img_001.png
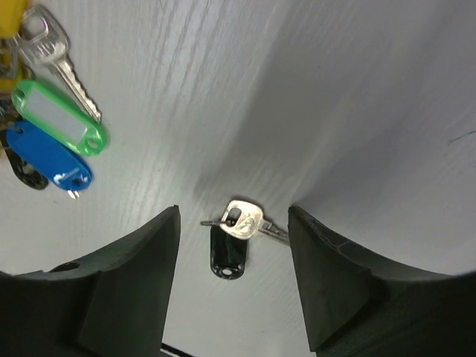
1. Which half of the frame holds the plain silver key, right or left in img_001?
left
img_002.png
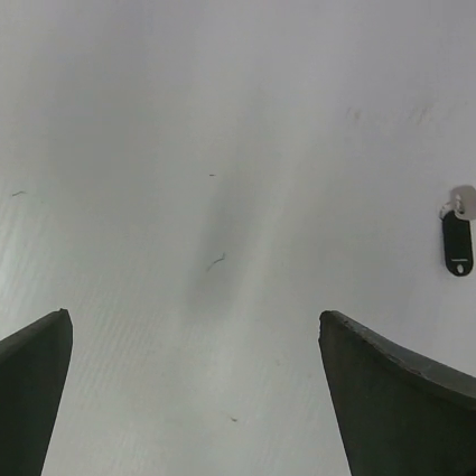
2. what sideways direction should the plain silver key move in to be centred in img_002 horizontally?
left
